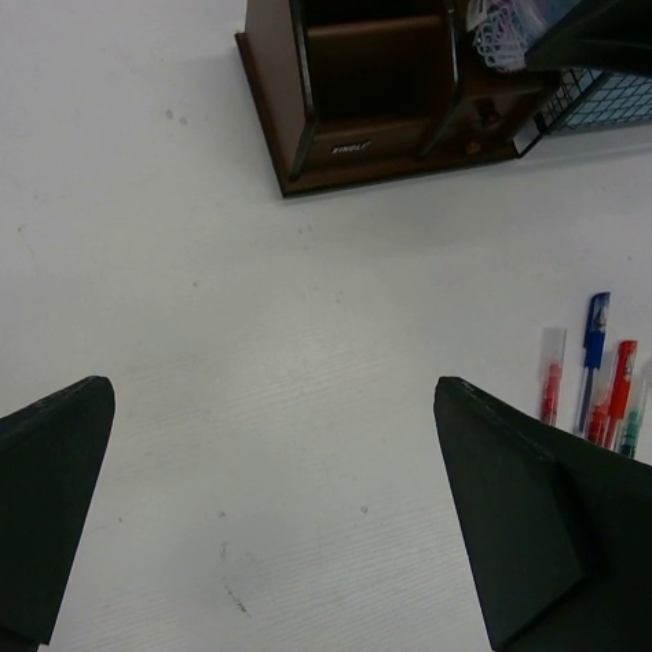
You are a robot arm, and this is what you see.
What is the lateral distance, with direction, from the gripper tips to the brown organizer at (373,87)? Looks like 6.3 cm to the right.
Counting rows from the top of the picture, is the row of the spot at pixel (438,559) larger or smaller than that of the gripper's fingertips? The row number is larger for the spot at pixel (438,559).
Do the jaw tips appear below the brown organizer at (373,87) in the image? Yes.
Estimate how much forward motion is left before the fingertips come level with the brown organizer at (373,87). Around 28.9 cm to go.
